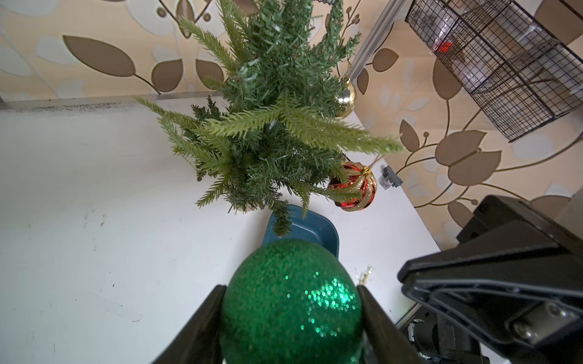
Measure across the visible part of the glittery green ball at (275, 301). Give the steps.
Physical size ~ 5.0 cm
Edge pixels: (223, 301), (360, 301)
Size in the image = 360 - 223 = 137 px
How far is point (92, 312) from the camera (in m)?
0.320
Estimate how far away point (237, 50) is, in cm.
22.3
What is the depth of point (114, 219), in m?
0.381
